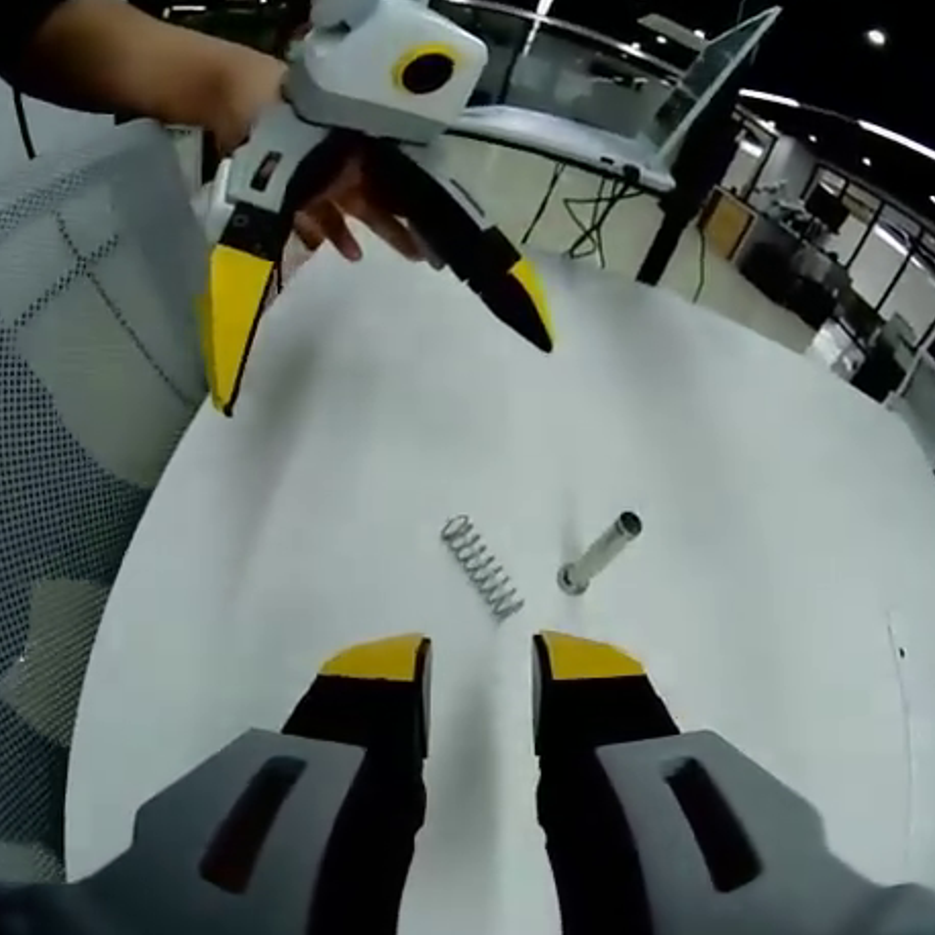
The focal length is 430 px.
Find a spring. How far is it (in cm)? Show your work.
Pixel: (486, 574)
Opposite edges: (449, 519), (513, 614)
Span in the image = sqrt((513 - 449)^2 + (614 - 519)^2) = 115 px
True span ≈ 5.4 cm
Distance from the camera = focal length * true span / span in the image = 430 * 5.4 / 115 = 20.2 cm
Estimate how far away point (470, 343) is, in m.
0.316
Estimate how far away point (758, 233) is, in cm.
351.1
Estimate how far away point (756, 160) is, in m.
3.768
